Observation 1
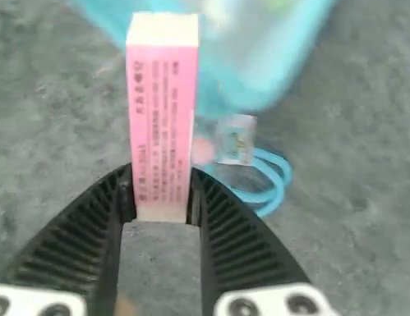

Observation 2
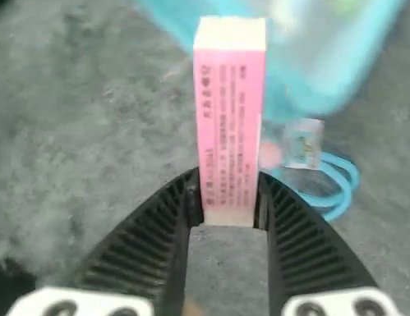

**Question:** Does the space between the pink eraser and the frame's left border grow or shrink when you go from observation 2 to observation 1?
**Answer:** shrink

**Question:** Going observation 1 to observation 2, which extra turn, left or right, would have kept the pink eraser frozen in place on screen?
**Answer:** right

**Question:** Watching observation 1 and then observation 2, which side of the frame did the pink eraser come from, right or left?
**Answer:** left

